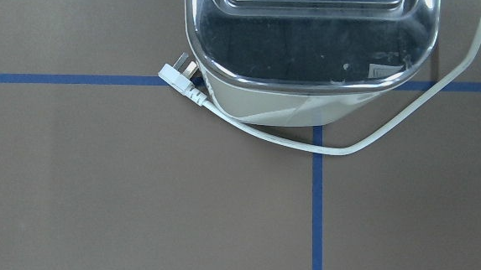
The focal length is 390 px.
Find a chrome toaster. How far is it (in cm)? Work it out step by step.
Position in the image: (314, 12)
Opposite edges: (186, 31), (436, 31)
Size in the image = 436 - 186 = 250 px
Physical size ≈ 14.4 cm
Depth = focal length × physical size / size in the image = 390 × 14.4 / 250 = 22.5 cm
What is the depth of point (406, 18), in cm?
22.2
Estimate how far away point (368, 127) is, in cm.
39.6
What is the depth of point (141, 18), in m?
0.415
